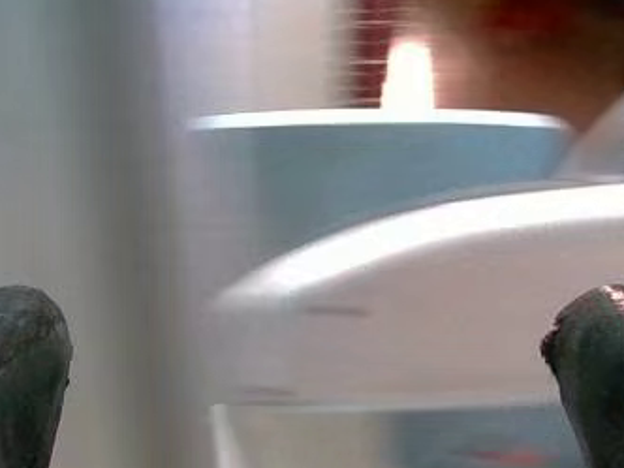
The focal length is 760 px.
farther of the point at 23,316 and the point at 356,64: the point at 356,64
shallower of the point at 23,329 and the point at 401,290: the point at 23,329
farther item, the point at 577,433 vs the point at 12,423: the point at 577,433
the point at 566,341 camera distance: 100 mm
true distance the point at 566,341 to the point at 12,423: 69 mm
